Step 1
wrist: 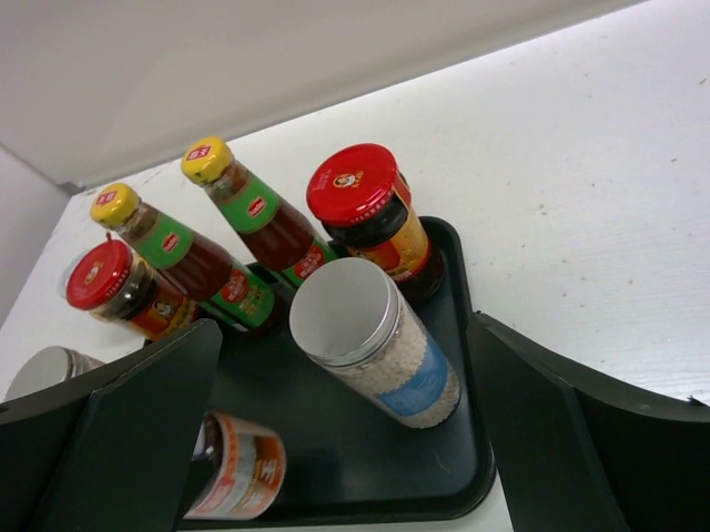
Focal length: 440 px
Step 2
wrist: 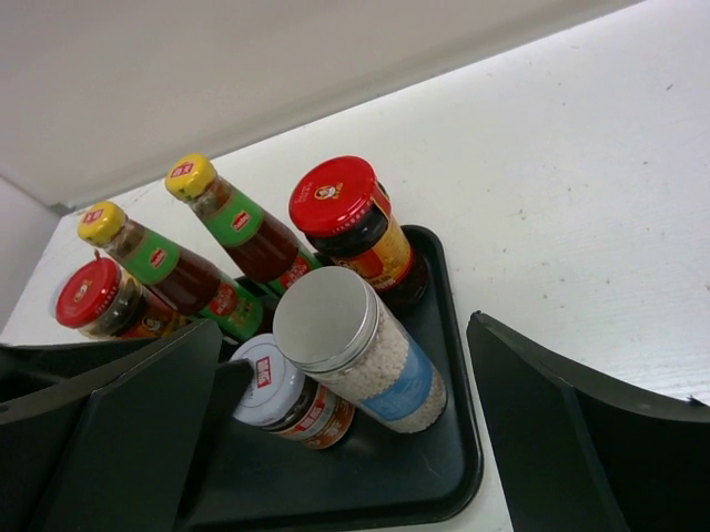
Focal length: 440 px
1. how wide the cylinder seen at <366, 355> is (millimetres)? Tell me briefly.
Somewhere near 55 millimeters.
